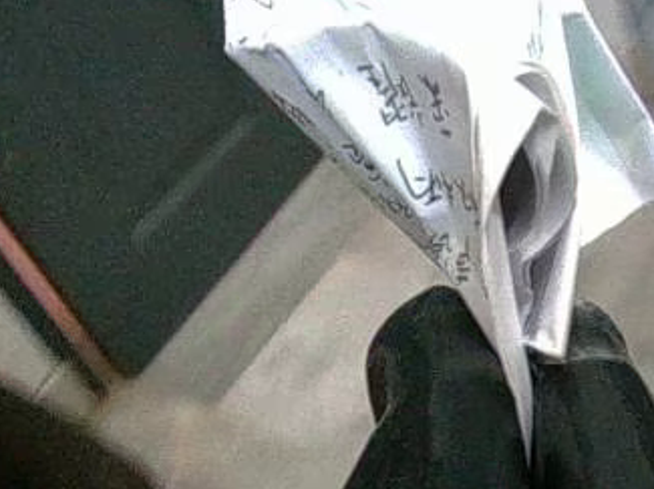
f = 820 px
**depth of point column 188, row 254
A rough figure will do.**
40in.

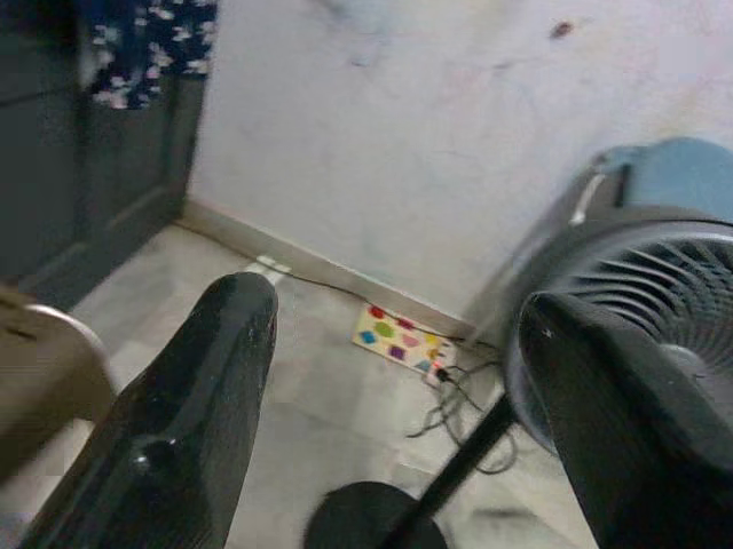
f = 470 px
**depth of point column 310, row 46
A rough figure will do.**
39in.

